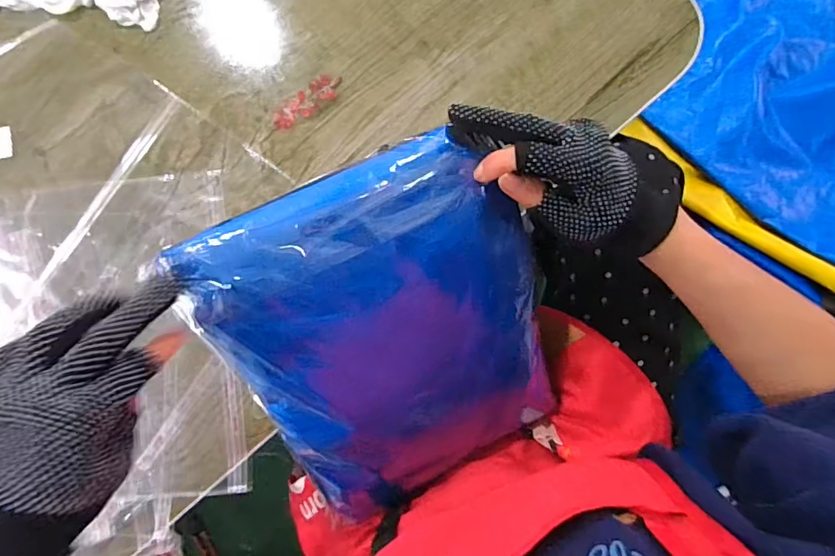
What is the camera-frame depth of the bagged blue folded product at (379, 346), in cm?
39.3
